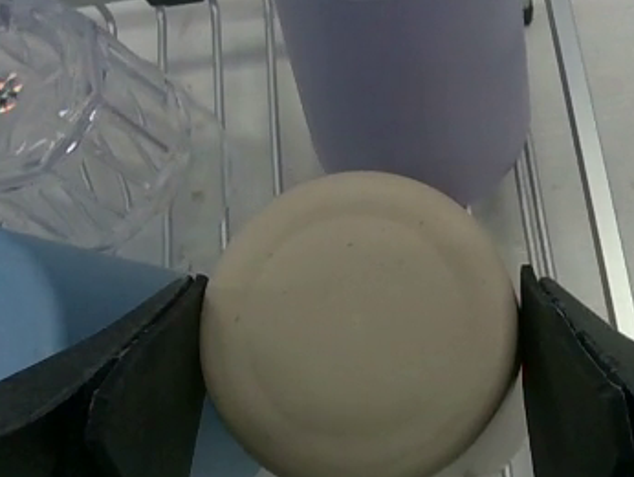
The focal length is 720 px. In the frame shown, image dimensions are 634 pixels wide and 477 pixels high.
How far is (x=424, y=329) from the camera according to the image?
12.5cm

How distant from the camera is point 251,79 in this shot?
13.79 inches

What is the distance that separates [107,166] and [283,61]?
0.479 ft

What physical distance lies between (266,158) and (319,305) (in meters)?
0.215

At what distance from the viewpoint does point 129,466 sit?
0.358ft

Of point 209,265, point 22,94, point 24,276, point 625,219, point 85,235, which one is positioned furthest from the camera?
point 209,265

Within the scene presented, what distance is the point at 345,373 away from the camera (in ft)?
0.411

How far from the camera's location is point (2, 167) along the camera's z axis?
0.699ft

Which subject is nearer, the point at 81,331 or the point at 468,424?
the point at 468,424

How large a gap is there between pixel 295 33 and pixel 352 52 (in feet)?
0.061

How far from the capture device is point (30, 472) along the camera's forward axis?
8.7 centimetres

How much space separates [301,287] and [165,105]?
13.5cm

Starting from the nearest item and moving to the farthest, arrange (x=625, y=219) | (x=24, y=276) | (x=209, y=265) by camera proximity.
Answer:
(x=24, y=276), (x=625, y=219), (x=209, y=265)

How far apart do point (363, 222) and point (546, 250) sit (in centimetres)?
18.9

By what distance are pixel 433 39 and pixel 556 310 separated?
0.077 m

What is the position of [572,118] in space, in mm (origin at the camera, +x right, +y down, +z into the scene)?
(81, -38, 219)

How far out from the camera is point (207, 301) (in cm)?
13.9

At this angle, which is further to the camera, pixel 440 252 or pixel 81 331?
pixel 81 331

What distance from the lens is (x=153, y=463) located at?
11.8 cm

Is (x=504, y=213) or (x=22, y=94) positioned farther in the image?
(x=504, y=213)

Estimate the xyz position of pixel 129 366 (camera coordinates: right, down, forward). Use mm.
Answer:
(-28, 19, 114)

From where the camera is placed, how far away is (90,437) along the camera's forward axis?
0.099m

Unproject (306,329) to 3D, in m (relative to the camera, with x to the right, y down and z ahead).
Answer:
(-0.001, 0.016, 0.129)
